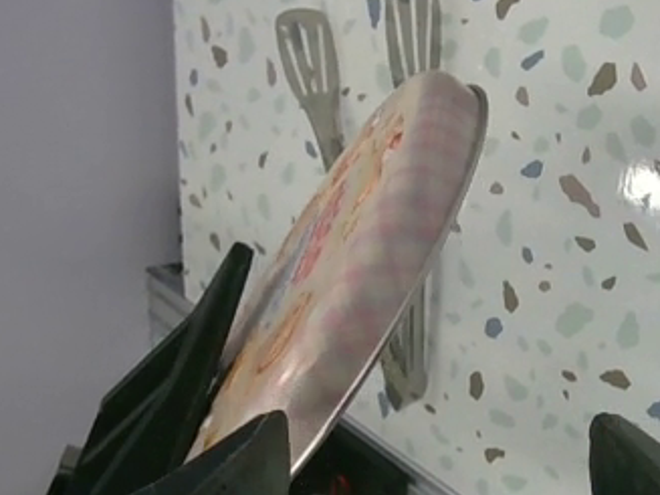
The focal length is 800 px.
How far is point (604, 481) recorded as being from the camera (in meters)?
0.124

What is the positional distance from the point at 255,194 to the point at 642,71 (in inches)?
14.36

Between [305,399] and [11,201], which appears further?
[11,201]

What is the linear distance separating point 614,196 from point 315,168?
255 millimetres

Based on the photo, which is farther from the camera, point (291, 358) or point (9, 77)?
point (9, 77)

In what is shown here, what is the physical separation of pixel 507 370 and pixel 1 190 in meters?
0.481

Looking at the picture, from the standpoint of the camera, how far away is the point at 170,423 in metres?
0.209

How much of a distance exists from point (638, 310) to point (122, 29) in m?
0.540

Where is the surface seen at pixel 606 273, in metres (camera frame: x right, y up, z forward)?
(0.147, -0.014, 0.409)

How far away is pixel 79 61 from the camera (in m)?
0.740

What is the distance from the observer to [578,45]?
39.9 centimetres

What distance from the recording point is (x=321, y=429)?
159 millimetres

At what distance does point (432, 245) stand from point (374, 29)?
1.266 ft

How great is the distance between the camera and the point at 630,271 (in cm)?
39.5

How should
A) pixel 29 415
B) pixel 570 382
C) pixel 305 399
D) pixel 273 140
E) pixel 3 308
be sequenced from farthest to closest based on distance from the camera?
pixel 29 415 → pixel 3 308 → pixel 273 140 → pixel 570 382 → pixel 305 399

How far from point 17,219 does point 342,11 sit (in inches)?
14.81

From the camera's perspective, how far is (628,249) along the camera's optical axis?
394 mm

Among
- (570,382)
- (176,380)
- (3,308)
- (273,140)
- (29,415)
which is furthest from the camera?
(29,415)

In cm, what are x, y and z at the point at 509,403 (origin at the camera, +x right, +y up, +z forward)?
(11.2, -9.7, 48.2)

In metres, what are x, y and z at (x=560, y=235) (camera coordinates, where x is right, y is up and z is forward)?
(0.127, 0.007, 0.429)

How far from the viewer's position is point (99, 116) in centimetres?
76.6

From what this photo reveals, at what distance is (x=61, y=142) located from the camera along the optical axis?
0.753 m

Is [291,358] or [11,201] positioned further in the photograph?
[11,201]
